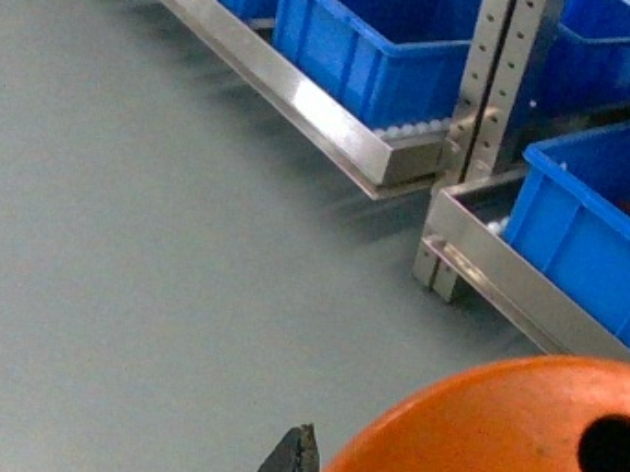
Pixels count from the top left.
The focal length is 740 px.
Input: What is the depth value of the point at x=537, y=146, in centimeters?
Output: 103.5 cm.
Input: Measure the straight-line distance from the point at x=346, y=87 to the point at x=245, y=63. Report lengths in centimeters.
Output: 28.8 cm.
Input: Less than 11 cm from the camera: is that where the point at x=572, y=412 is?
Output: Yes.
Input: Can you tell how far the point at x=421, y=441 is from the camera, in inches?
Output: 3.0 in.
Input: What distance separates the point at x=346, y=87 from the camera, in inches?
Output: 52.9 in.
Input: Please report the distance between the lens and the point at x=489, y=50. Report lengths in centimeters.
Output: 115.7 cm.
